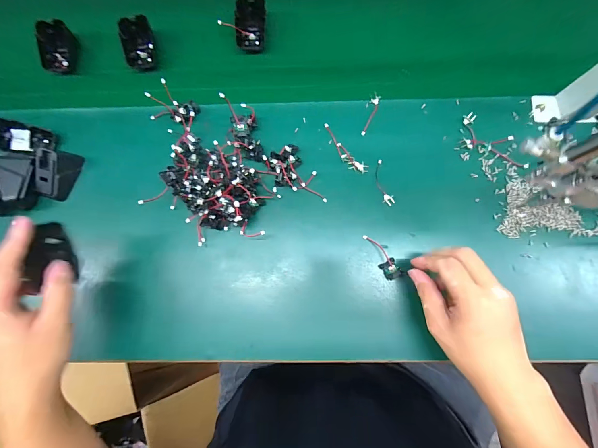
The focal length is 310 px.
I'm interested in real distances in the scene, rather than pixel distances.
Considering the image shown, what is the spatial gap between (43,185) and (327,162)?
0.382 m

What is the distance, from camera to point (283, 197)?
416 millimetres

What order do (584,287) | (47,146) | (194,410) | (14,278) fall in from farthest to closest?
(194,410) > (47,146) > (584,287) > (14,278)

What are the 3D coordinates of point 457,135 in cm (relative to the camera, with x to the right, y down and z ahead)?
(21.7, -12.2, 42.1)

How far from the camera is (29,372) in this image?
0.276 m

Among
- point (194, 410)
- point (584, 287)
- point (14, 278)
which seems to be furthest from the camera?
point (194, 410)

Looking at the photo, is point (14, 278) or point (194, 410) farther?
point (194, 410)

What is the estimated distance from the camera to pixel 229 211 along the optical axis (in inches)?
15.15

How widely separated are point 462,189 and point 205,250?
0.356 metres

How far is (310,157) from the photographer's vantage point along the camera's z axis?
42.5 cm

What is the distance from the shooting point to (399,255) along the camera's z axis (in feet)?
1.322

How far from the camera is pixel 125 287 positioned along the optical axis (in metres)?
0.424

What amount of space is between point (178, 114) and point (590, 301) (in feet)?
1.908

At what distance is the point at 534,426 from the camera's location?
27.7 centimetres

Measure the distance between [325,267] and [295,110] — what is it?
0.225 meters

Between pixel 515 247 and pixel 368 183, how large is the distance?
0.666 ft

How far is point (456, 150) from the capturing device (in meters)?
0.419

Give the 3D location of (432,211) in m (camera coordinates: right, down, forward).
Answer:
(0.178, -0.017, 0.411)

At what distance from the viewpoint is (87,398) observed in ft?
1.446

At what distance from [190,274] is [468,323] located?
33.3cm

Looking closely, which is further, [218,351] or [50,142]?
[50,142]

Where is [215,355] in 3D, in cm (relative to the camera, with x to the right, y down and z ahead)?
(-10.7, 16.9, 40.0)

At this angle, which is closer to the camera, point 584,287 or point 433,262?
point 433,262
